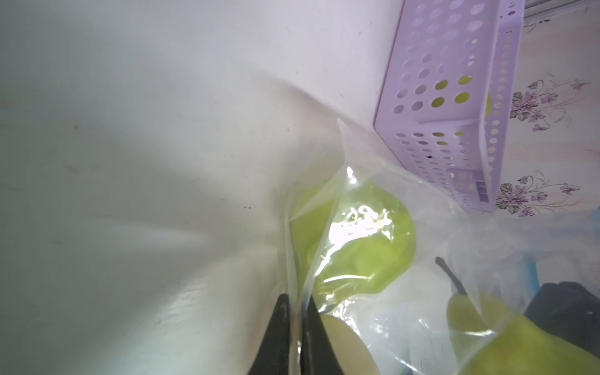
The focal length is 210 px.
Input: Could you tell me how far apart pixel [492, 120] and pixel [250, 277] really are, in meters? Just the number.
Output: 0.438
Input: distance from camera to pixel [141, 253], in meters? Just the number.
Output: 0.085
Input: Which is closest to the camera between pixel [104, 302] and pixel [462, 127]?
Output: pixel [104, 302]
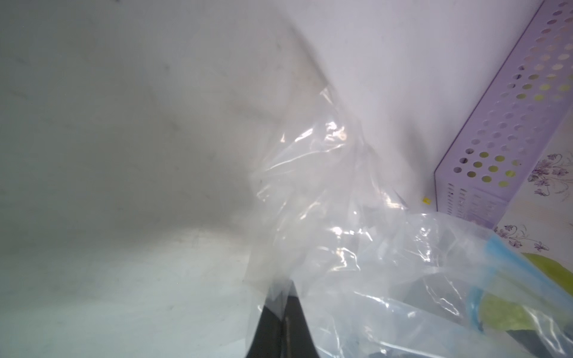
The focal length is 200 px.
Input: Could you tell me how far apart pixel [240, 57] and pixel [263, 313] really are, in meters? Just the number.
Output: 0.090
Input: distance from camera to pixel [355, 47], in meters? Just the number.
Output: 0.108
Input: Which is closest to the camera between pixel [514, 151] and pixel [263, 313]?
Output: pixel [263, 313]
